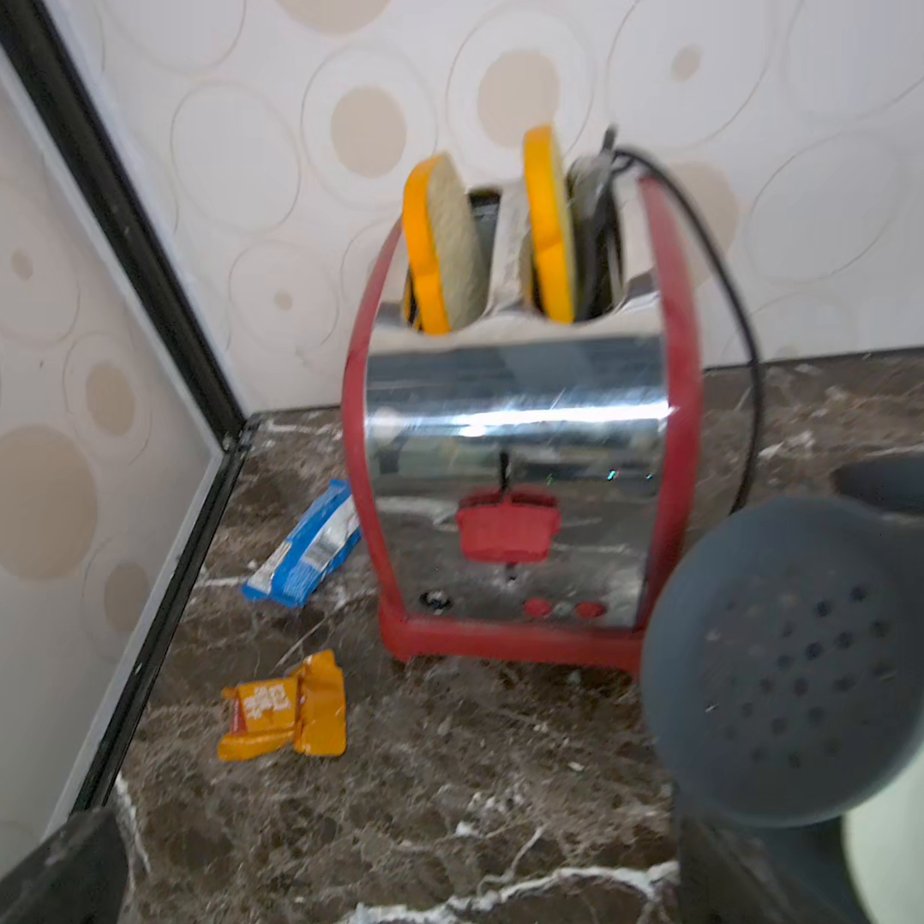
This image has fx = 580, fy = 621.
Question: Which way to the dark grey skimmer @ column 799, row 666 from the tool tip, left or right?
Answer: Right

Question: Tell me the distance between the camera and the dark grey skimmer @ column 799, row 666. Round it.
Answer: 0.17 metres

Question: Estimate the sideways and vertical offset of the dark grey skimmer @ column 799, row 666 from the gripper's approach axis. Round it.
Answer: Right by 0.12 metres, down by 0.03 metres

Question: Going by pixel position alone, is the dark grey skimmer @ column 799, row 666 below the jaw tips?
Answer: No

